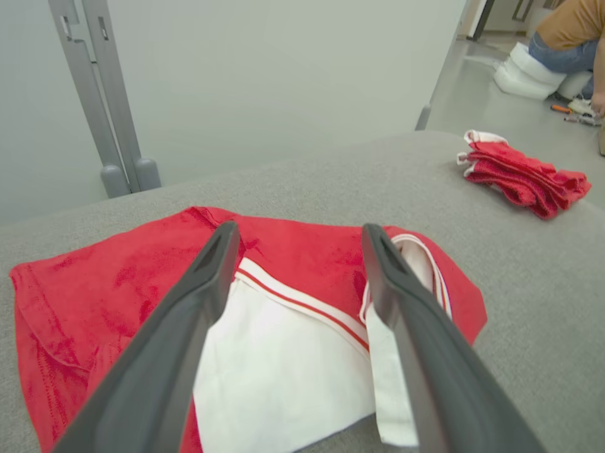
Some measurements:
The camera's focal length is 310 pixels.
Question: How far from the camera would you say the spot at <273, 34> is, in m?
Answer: ~0.625 meters

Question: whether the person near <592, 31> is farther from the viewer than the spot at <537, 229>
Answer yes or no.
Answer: yes

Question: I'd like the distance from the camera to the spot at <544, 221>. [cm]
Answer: ~40.1 centimeters

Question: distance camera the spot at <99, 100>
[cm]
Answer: ~51.8 centimeters

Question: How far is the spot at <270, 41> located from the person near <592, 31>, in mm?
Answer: ~2144 millimeters

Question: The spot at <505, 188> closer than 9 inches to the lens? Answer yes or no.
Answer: no

